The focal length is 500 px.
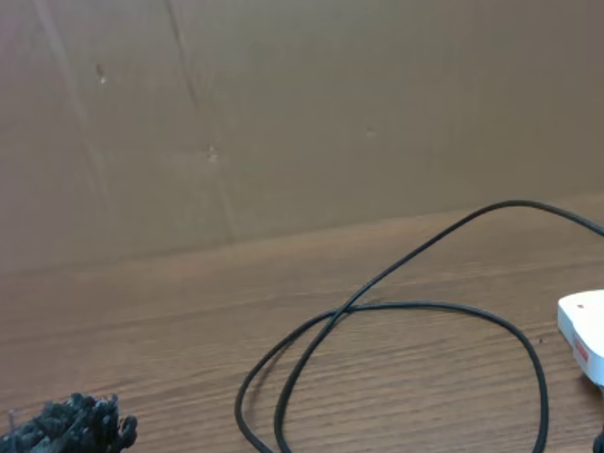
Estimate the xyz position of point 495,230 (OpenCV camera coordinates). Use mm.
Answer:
(219, 4, 544)

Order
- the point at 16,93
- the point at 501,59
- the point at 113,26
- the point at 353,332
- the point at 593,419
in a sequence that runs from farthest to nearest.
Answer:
1. the point at 16,93
2. the point at 113,26
3. the point at 501,59
4. the point at 353,332
5. the point at 593,419

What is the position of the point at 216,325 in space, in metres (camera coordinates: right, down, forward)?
(-0.080, 0.095, 0.488)

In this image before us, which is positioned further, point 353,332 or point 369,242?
point 369,242

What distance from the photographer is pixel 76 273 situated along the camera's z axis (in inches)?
26.85

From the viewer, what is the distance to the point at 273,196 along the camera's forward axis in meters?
0.637

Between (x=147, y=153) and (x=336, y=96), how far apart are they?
0.240 m

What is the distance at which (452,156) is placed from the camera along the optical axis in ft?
1.939

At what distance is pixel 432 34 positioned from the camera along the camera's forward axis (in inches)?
21.29

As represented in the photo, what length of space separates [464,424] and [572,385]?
0.081 meters

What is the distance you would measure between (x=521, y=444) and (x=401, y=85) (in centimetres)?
40.6

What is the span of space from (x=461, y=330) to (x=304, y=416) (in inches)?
5.75

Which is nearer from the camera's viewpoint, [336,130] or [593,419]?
[593,419]

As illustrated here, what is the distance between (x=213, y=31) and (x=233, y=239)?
0.823 feet

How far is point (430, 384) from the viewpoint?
352 mm

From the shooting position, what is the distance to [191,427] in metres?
0.370

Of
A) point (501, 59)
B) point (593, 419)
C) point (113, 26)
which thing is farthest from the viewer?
point (113, 26)

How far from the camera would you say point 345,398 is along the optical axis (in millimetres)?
360

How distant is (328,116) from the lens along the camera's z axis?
591mm

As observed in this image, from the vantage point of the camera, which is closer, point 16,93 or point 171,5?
point 171,5

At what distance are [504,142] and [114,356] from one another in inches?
18.84

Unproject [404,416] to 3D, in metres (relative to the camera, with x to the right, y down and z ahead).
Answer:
(0.070, 0.129, 0.330)

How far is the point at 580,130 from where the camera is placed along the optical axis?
22.04 inches
